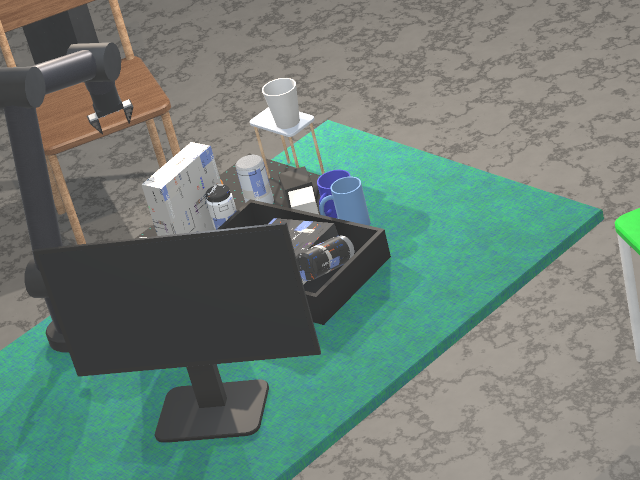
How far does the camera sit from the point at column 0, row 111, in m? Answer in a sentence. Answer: It's 7.22 metres away.
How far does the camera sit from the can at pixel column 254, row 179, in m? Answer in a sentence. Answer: It's 4.43 metres away.
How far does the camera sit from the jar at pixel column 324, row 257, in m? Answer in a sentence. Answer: It's 4.09 metres away.
